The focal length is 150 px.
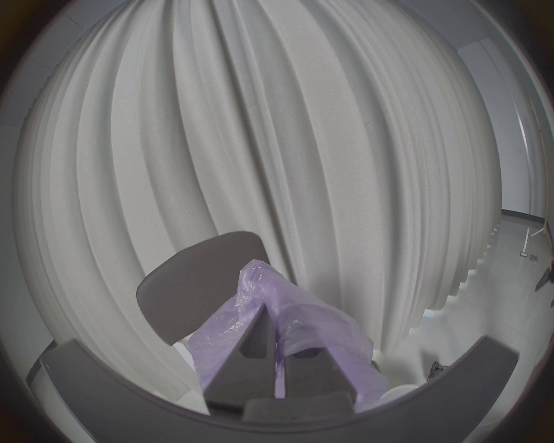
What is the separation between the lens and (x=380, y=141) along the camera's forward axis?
355 millimetres

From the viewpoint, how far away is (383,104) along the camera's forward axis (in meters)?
0.295

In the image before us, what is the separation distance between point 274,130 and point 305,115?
135 mm

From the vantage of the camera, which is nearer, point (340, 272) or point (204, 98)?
point (204, 98)

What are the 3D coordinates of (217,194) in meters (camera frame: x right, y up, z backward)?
(-0.183, 0.086, -0.444)

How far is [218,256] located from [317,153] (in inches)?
15.45

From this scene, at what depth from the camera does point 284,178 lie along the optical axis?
0.323m

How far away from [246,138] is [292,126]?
12.2 centimetres

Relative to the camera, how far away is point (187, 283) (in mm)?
327

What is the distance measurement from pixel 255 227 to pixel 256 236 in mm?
41

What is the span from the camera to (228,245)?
0.419 metres

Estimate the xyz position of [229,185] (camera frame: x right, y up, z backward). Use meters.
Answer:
(-0.141, 0.114, -0.438)

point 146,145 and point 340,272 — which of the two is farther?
point 340,272

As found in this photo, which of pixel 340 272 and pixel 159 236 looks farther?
pixel 340 272

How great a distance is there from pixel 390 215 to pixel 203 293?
0.582m

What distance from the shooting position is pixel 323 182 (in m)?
0.394

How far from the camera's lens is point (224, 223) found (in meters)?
0.461

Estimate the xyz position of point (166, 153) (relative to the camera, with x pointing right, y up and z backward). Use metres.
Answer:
(-0.318, 0.202, -0.350)

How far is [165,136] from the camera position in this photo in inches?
13.37

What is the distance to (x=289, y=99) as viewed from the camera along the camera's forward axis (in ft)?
1.021

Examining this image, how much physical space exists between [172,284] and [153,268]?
143 millimetres
